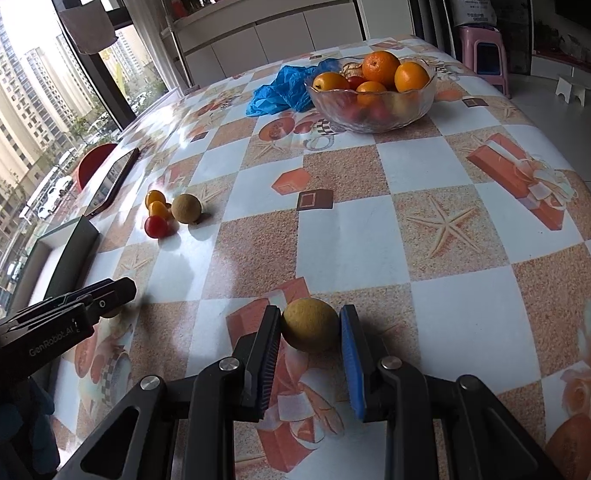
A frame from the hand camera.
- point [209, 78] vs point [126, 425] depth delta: 134.0 cm
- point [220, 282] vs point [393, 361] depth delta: 9.8 cm
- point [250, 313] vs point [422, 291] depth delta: 2.3 cm
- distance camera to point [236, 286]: 16.1 cm
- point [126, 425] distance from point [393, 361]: 7.7 cm
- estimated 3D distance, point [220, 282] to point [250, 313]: 3.4 cm
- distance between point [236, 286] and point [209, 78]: 168.9 cm
